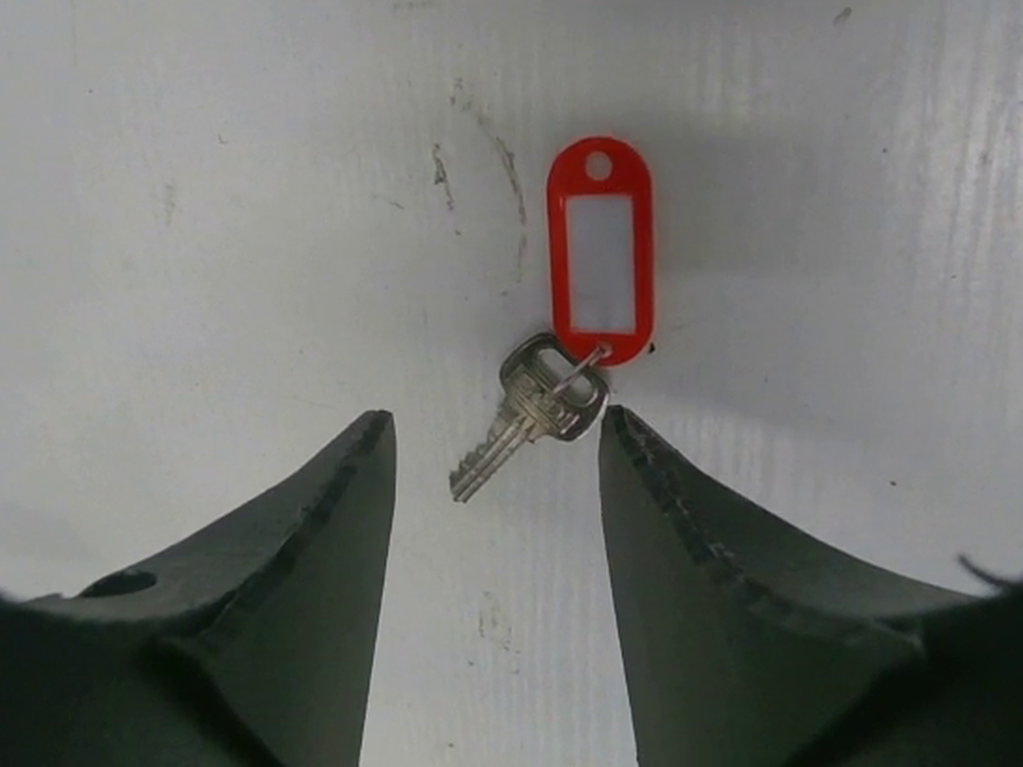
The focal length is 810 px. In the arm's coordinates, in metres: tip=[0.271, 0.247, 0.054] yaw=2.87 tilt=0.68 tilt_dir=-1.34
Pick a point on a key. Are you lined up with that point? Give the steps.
Key: pixel (553, 402)
Where the gripper would land if it went straight down: (557, 361)
Offset right in the picture ≈ 0.000 m
Offset up in the picture ≈ -0.009 m
Picture right, in the arm's axes = (cos(yaw), sin(yaw)) = (cos(2.87), sin(2.87)) = (-0.963, 0.268)
Picture up, in the arm's axes = (-sin(yaw), cos(yaw)) = (-0.268, -0.963)
Move = offset right × picture right + offset up × picture up = 0.000 × (-0.963, 0.268) + (-0.009) × (-0.268, -0.963) = (0.002, 0.009) m
Target = tip + move = (0.271, 0.247) + (0.002, 0.009) = (0.273, 0.256) m
Length of the move = √(0.002² + 0.009²) = 0.009 m
Lined up (within 0.02 m)? 0.009 < 0.02, so yes
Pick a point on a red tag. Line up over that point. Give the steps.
Red tag: pixel (598, 183)
Where the gripper would land if it went straight down: (557, 361)
Offset right in the picture ≈ 0.009 m
Offset up in the picture ≈ 0.040 m
Picture right, in the arm's axes = (cos(yaw), sin(yaw)) = (cos(2.87), sin(2.87)) = (-0.963, 0.268)
Picture up, in the arm's axes = (-sin(yaw), cos(yaw)) = (-0.268, -0.963)
Move = offset right × picture right + offset up × picture up = 0.009 × (-0.963, 0.268) + 0.040 × (-0.268, -0.963) = (-0.019, -0.036) m
Target = tip + move = (0.271, 0.247) + (-0.019, -0.036) = (0.252, 0.211) m
Length of the move = √((-0.019)² + (-0.036)²) = 0.041 m
Lined up already (within 0.02 m)? 0.041 ≥ 0.02, so no
